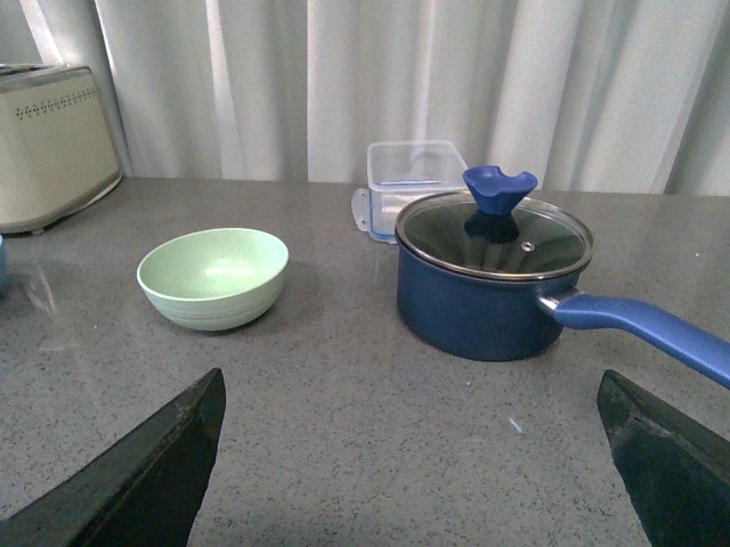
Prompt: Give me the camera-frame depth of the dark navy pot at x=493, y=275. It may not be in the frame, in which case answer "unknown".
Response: 33.6cm

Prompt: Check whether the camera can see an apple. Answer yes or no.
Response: No

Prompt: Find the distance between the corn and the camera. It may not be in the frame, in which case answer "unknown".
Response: unknown

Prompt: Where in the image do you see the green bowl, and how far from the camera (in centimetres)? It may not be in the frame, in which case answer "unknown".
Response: x=213, y=277, 47.4cm

